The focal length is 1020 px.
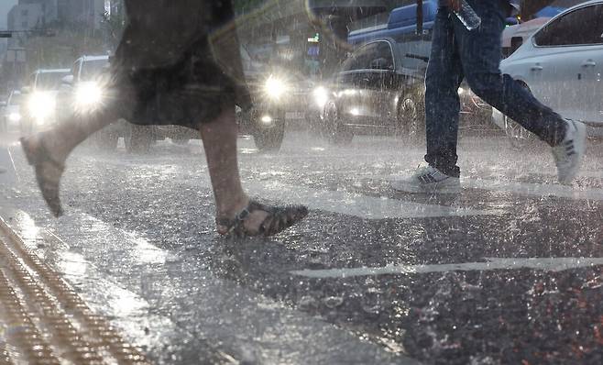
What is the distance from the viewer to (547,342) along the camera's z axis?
8.21 feet

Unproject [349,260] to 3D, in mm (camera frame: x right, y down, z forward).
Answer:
(175, 285, 3701)

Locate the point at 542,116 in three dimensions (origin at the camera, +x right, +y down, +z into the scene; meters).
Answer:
(1.35, -0.37, 5.73)

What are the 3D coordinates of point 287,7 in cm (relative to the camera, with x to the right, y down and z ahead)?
(-56, -690, 4028)

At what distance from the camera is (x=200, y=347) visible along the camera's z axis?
7.97ft

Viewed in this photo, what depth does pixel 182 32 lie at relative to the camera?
4086mm

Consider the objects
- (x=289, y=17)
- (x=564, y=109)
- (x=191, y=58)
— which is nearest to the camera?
(x=191, y=58)

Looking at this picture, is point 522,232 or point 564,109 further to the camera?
point 564,109

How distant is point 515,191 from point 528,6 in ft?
3.76

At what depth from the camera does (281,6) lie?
40375 millimetres

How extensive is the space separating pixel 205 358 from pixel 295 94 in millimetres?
15286

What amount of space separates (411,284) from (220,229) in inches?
51.6

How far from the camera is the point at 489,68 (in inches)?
227

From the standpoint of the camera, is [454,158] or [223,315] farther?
[454,158]

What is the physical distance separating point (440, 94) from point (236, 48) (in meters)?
2.29

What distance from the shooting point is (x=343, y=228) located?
4.63 meters

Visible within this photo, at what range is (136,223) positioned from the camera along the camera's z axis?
4.98m

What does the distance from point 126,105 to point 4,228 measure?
1.06 metres

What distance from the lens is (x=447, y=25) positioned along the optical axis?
604cm

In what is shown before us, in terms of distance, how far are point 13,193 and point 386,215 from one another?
2.92 m

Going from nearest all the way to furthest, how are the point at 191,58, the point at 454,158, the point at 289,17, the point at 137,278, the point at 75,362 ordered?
the point at 75,362
the point at 137,278
the point at 191,58
the point at 454,158
the point at 289,17

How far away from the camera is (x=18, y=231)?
15.3ft

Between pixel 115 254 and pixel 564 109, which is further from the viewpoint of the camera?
pixel 564 109
